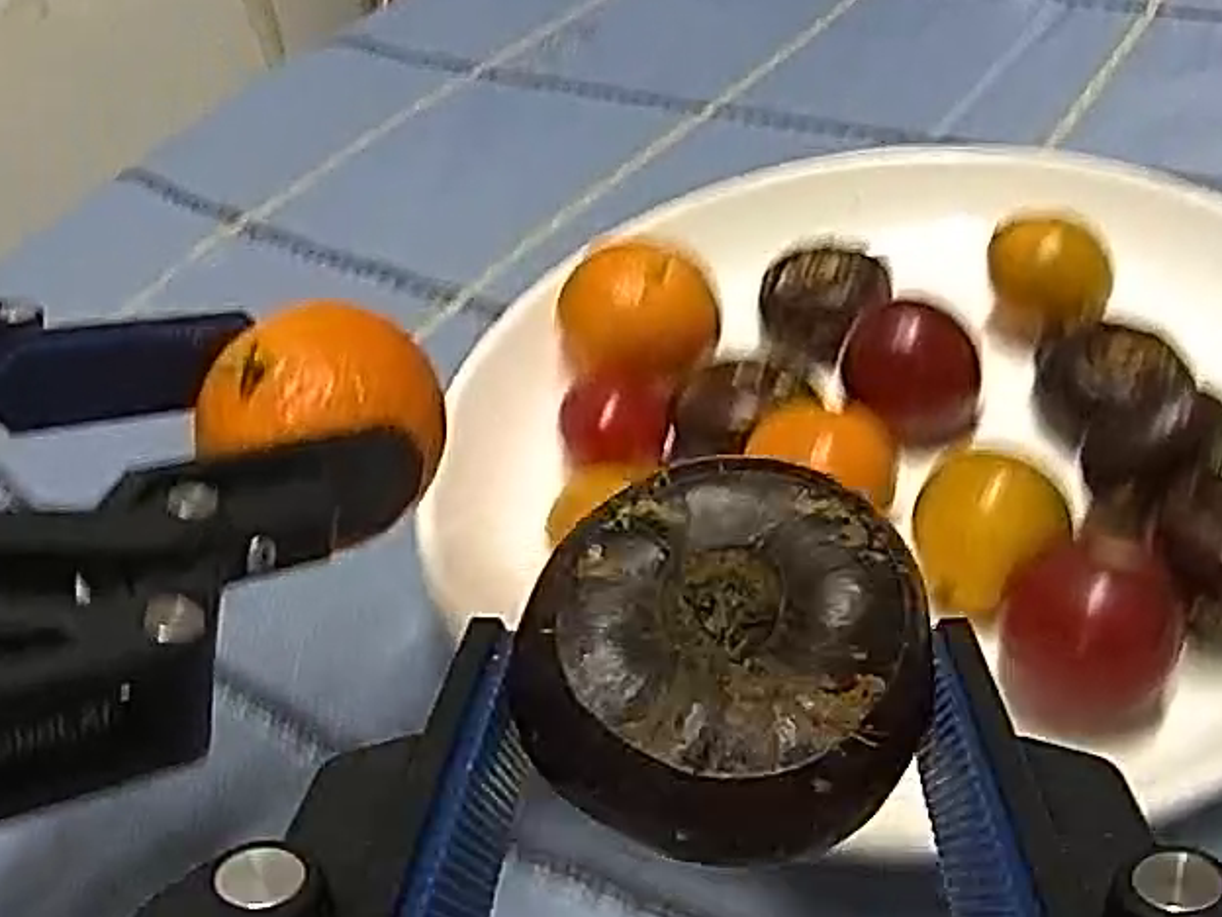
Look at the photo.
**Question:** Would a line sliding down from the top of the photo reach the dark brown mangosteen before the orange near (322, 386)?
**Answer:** no

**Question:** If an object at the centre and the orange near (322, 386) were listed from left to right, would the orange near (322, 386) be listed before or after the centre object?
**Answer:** before

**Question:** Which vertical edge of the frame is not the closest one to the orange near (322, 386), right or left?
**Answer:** right

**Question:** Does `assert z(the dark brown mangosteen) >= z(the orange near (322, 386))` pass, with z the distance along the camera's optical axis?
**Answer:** no

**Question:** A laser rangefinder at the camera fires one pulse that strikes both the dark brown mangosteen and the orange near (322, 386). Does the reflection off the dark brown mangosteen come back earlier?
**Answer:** yes

